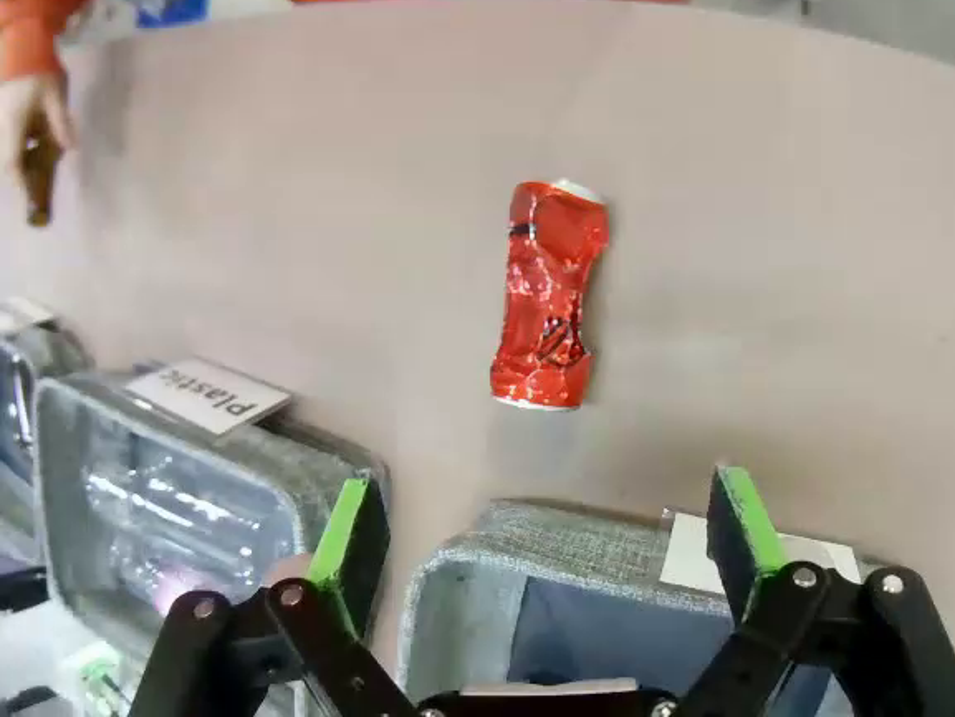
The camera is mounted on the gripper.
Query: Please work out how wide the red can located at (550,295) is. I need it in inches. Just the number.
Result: 1.8
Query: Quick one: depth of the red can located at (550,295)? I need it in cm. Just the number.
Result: 31.8
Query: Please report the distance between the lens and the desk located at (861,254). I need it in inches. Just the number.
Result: 12.2
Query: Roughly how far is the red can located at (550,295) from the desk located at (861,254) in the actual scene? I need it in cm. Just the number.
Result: 18.3
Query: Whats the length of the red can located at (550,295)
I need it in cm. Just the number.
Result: 12.4
